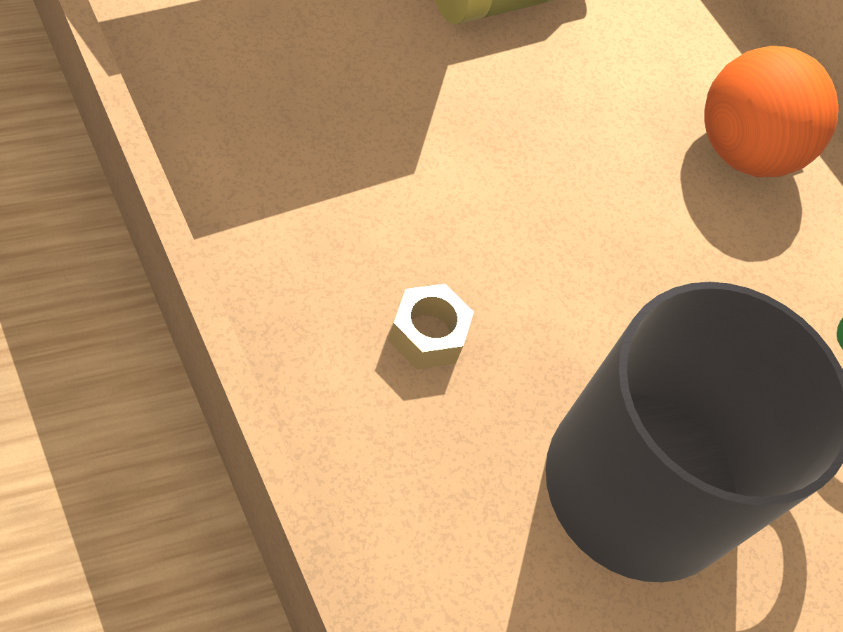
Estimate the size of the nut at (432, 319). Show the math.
Physical size ≈ 4.1 cm
Endpoints: (416, 369), (445, 283)
Size in pixels = √((445 − 416)² + (369 − 283)²) = 91 px
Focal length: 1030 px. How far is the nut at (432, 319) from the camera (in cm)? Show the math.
Distance from the camera = focal length × physical size ÷ size in pixels = 1030 × 4.1 ÷ 91 = 46.4 cm
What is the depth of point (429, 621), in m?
0.41
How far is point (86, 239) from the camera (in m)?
0.47
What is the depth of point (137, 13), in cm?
53.4
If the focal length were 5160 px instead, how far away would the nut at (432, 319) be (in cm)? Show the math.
Distance from the camera = focal length × physical size ÷ size in pixels = 5160 × 4.1 ÷ 91 = 232.5 cm
